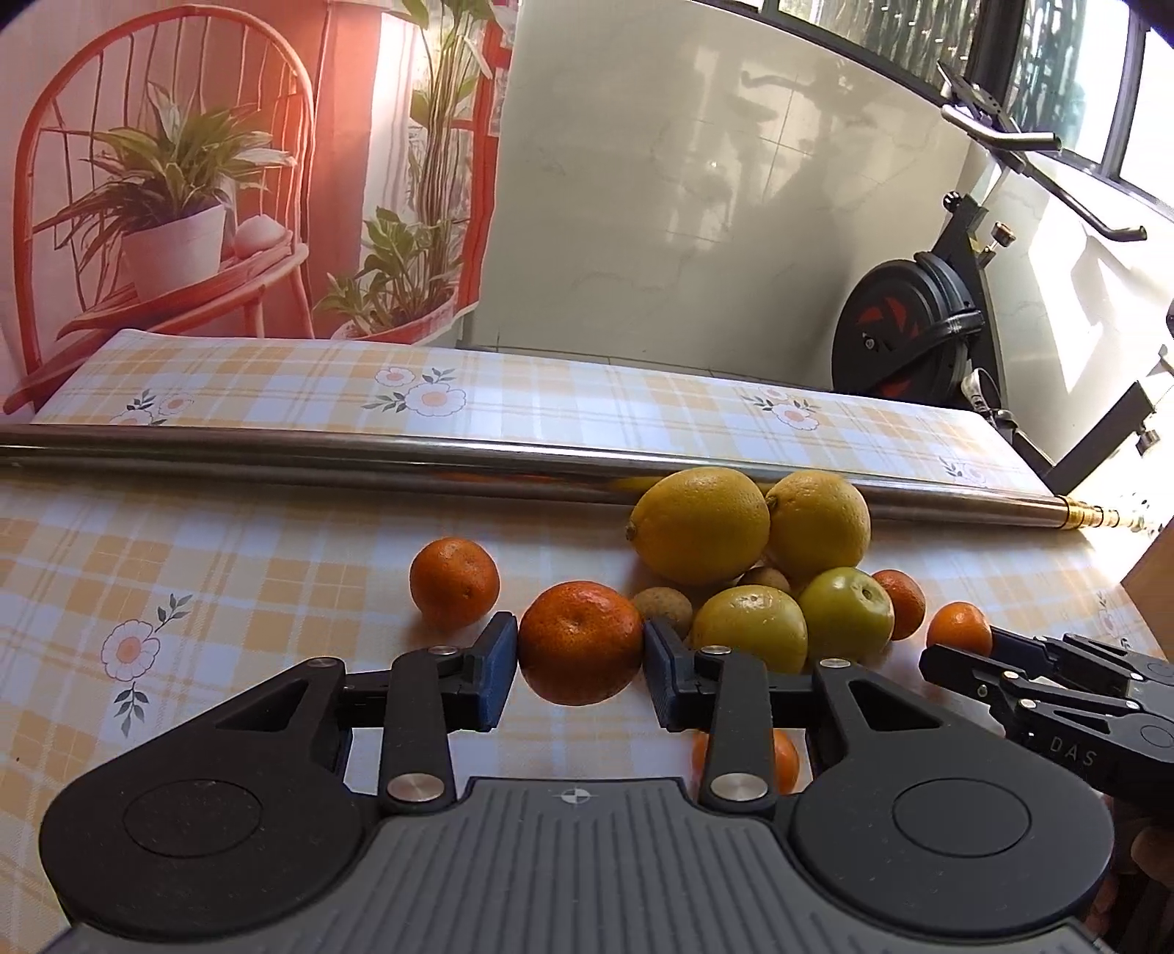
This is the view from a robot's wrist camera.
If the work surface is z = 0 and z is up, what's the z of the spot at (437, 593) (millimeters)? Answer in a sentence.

Its height is 19 mm.

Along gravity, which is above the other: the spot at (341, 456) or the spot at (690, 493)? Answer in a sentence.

The spot at (690, 493) is higher.

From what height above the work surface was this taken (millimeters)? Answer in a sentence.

It's 188 mm up.

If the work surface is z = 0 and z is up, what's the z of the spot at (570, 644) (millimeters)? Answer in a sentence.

Its height is 74 mm.

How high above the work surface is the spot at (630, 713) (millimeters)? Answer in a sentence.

Its height is 0 mm.

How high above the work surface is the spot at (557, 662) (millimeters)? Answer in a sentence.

It's 70 mm up.

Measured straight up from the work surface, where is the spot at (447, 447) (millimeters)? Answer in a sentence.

It's 29 mm up.

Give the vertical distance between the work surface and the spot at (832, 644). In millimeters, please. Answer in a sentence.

Its height is 23 mm.

